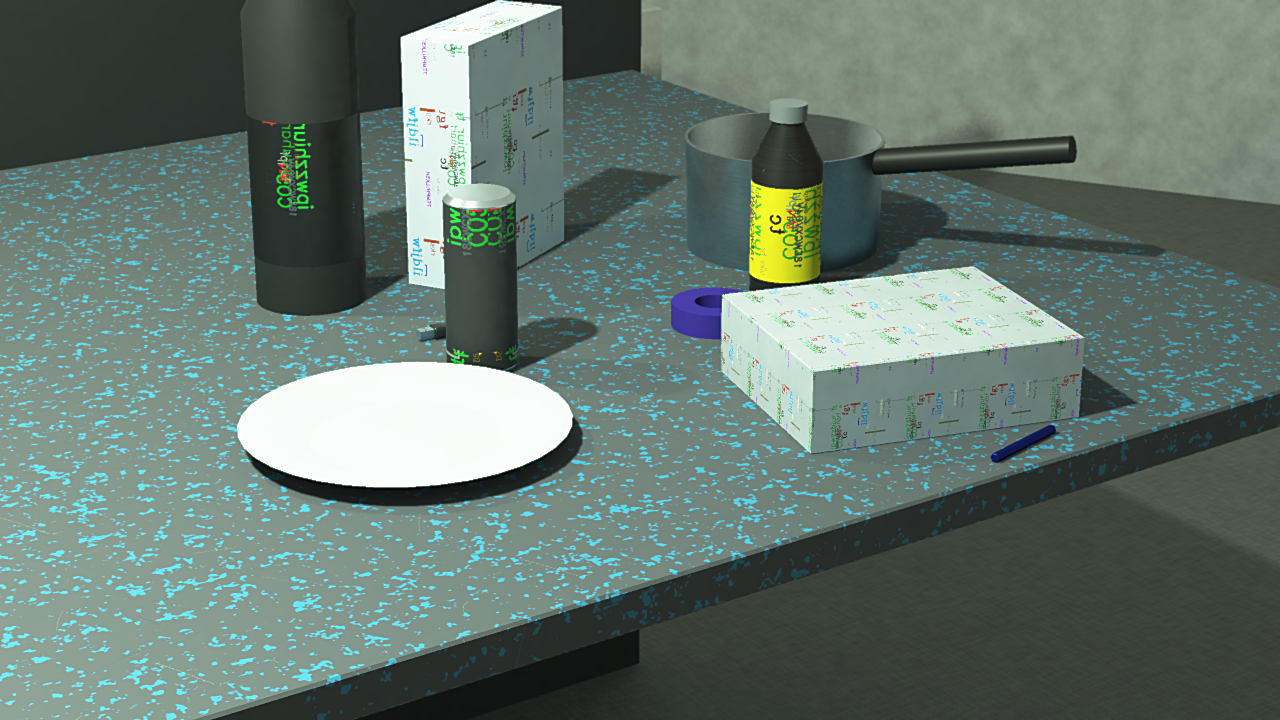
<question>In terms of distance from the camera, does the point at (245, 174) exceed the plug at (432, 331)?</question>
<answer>Yes.</answer>
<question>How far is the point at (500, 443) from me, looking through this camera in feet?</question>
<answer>5.2 ft.</answer>
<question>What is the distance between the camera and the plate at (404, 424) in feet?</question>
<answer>5.3 ft.</answer>
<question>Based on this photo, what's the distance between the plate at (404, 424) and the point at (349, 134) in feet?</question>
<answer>1.0 ft.</answer>
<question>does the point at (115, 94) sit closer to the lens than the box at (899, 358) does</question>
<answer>No.</answer>
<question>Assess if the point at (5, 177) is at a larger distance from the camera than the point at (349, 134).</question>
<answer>Yes.</answer>
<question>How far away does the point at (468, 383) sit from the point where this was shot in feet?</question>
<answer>5.5 ft.</answer>
